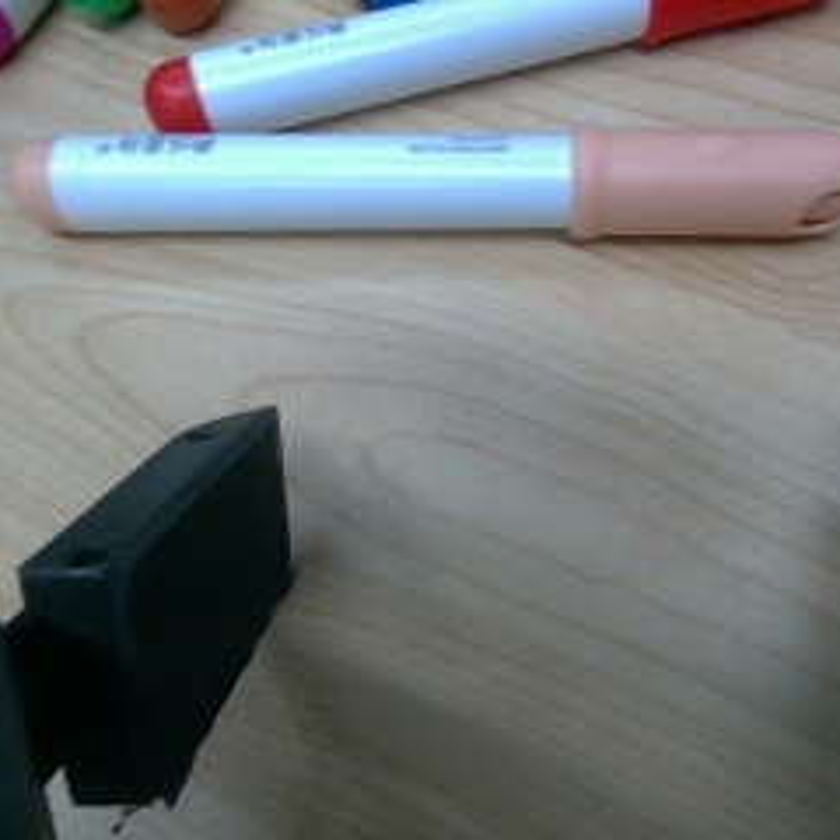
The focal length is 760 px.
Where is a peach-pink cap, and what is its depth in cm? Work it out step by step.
Position in the image: (764, 183)
Edges: (722, 131), (722, 236)
Apparent size = 236 - 131 = 105 px
Real size ~ 1.6 cm
Depth = focal length * real size / apparent size = 760 * 1.6 / 105 = 11.6 cm
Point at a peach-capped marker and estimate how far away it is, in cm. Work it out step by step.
Position in the image: (666, 183)
Edges: (442, 138), (442, 229)
Apparent size = 229 - 138 = 91 px
Real size ~ 1.4 cm
Depth = focal length * real size / apparent size = 760 * 1.4 / 91 = 11.7 cm
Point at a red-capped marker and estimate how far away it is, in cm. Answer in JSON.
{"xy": [271, 82], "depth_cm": 12.8}
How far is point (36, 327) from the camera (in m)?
0.121
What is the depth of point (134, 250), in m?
0.127
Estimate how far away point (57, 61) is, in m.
0.150
